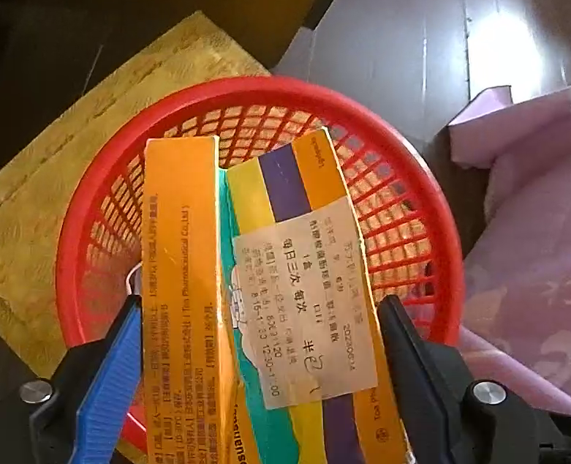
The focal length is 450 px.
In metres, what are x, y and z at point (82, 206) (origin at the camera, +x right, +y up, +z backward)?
(-0.095, 0.011, -0.195)

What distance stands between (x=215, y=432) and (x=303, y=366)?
0.095 ft

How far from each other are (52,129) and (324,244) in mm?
338

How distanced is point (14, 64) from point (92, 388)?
0.589 m

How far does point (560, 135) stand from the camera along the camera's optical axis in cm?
54.3

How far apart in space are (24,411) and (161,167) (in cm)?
7.5

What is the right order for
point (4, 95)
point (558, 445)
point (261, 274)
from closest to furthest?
point (558, 445)
point (261, 274)
point (4, 95)

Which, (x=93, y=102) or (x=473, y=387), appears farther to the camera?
(x=93, y=102)

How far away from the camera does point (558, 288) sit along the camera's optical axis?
1.136 feet

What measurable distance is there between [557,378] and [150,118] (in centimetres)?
33.3

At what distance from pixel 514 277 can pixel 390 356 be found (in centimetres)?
39.4

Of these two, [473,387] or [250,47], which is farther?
[250,47]

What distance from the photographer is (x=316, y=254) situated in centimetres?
12.7

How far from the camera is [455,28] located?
2.507 ft

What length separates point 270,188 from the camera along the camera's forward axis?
140 mm

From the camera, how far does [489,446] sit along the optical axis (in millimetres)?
68

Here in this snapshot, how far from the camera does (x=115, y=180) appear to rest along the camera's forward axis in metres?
0.214

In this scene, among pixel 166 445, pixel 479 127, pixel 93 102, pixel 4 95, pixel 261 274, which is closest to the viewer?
pixel 166 445

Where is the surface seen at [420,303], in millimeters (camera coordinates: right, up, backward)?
(80, -43, -258)

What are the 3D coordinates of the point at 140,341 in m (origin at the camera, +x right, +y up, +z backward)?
(-0.038, -0.029, -0.111)

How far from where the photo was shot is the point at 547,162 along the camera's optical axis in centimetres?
58.1

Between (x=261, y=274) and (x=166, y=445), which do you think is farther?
(x=261, y=274)

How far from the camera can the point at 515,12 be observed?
33.09 inches
